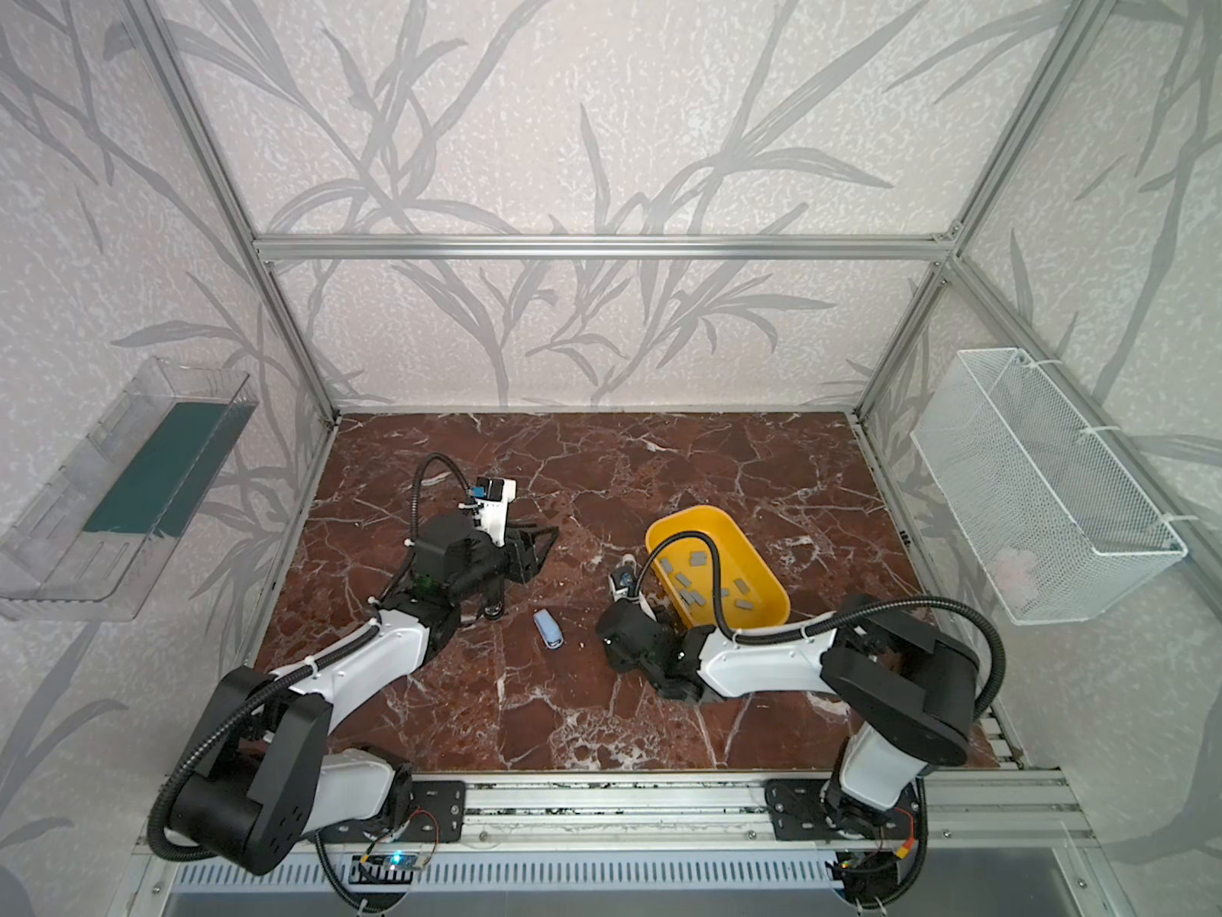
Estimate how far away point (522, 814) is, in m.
0.770
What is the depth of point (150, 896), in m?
0.698
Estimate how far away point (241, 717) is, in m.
0.423
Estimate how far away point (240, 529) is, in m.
0.967
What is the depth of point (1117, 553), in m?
0.598
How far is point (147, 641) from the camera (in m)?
0.759
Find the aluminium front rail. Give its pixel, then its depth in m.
(962, 809), 0.773 m
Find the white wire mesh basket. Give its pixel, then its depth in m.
(1072, 548), 0.621 m
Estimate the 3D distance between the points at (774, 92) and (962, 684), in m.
0.795
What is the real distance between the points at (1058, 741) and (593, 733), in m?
0.657
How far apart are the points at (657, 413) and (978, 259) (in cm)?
62.2
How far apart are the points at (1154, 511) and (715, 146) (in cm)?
72.9
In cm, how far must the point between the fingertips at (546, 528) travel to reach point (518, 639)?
20.5
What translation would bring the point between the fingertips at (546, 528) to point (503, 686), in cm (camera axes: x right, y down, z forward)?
-6.7, 24.6, 1.7
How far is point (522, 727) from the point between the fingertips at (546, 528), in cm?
29.3
